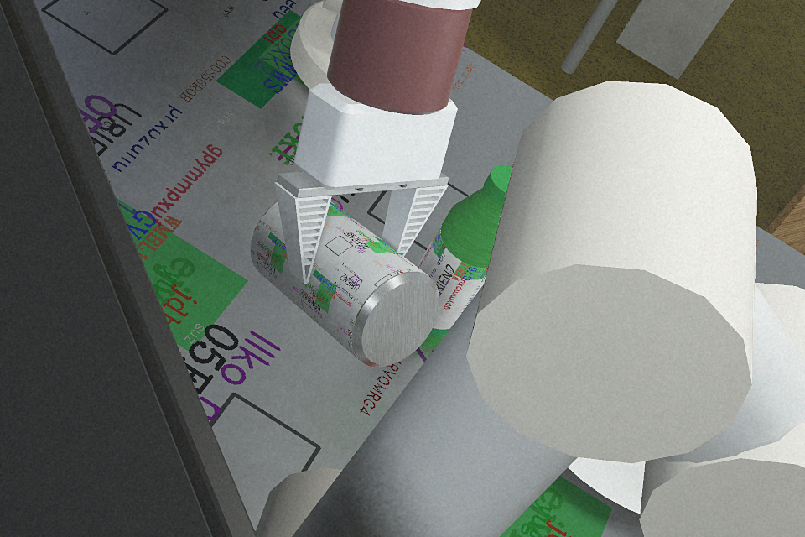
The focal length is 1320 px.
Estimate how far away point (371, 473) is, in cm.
59.8
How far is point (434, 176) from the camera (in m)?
0.81
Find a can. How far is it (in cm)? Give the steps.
Pixel: (353, 287)
Edges: (309, 316), (378, 237)
Apparent size = √((378 - 309)² + (316 - 237)²) = 105 px
Actual size ≈ 6.4 cm
Depth = focal length × actual size / apparent size = 1320 × 6.4 / 105 = 80.5 cm
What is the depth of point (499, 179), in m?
0.94
